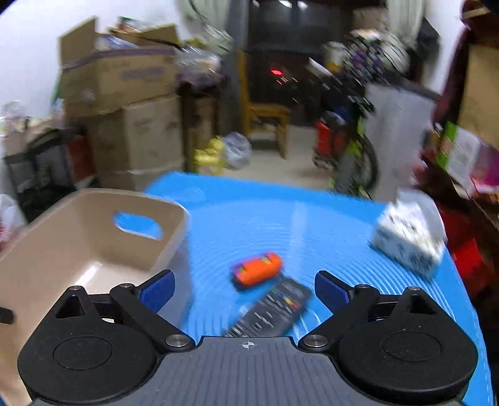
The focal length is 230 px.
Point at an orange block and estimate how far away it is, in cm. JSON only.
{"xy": [256, 270], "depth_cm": 30.2}
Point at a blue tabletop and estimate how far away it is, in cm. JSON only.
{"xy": [312, 225], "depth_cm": 42.1}
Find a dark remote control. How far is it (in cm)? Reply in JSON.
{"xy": [271, 309], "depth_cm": 25.1}
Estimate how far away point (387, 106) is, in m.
1.128
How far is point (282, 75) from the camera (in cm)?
255.1
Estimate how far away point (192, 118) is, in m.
1.212
